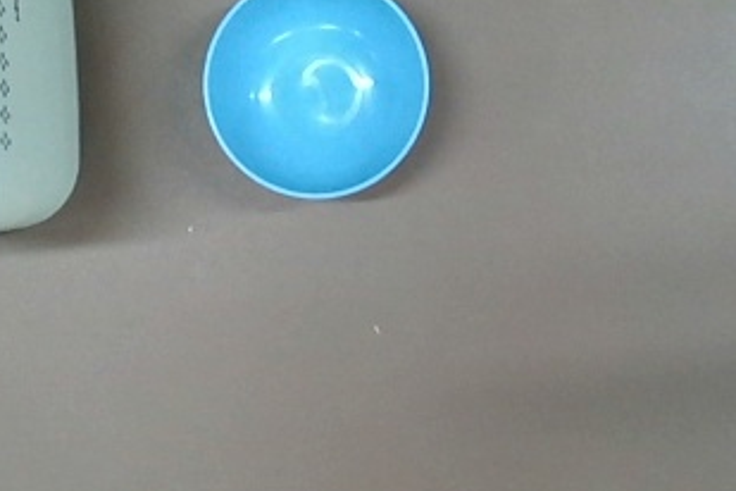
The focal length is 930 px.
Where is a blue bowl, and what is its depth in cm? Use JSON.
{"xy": [315, 58], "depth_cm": 58.8}
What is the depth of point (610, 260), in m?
0.616
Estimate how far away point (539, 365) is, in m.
0.622
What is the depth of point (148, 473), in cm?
62.6
